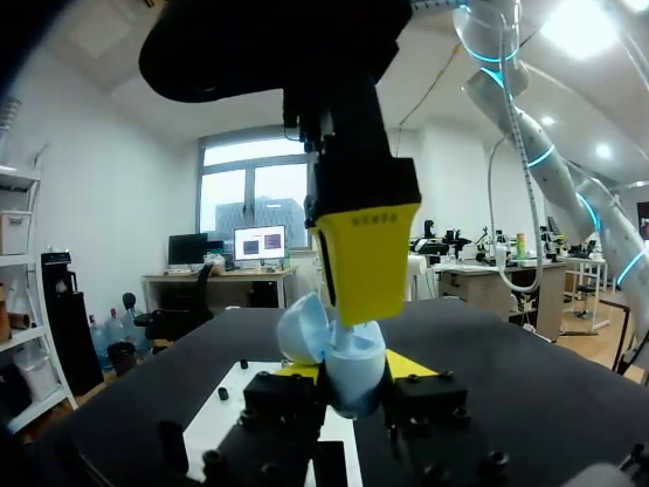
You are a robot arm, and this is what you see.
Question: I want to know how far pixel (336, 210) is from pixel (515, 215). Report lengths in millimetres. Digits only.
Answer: 3537

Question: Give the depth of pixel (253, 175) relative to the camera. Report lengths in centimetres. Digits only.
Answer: 303.3

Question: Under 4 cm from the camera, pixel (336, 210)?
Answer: Nope

